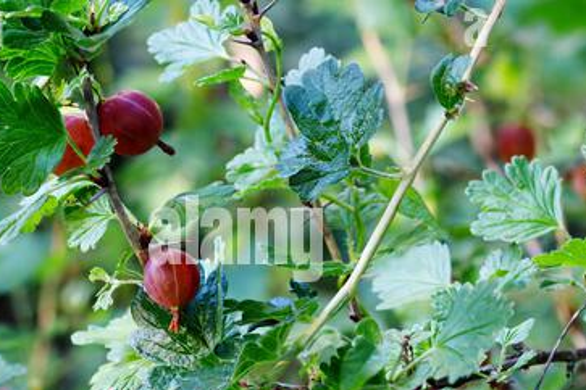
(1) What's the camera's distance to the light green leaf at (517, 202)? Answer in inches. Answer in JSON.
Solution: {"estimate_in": 19.2}
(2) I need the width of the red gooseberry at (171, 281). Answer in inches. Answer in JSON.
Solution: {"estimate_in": 0.6}
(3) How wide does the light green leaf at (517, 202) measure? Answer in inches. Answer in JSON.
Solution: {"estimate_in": 1.2}
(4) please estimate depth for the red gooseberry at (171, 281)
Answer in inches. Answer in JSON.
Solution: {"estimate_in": 16.5}
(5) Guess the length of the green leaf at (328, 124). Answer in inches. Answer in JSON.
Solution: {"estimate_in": 1.6}
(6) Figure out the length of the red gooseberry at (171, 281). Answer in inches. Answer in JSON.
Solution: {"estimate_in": 0.9}
